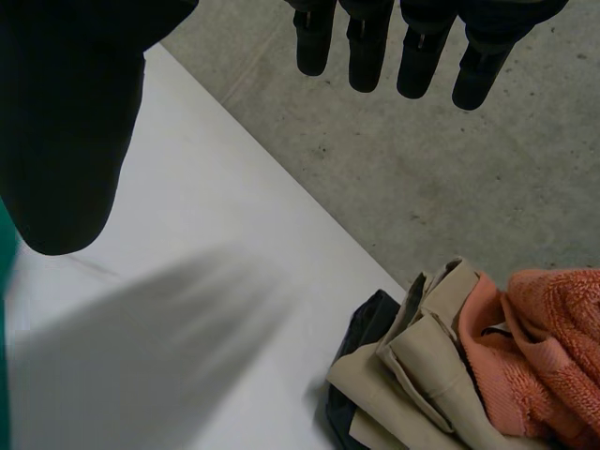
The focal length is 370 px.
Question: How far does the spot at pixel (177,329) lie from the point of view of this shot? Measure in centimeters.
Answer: 23.2 cm.

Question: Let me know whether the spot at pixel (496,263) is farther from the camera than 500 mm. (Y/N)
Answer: Y.

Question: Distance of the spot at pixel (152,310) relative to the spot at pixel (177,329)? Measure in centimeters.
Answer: 2.0 cm.

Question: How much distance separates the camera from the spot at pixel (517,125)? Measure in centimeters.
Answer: 58.1 cm.

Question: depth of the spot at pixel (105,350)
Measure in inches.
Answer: 7.4 in.

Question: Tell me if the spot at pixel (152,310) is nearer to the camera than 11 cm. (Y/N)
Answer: N.

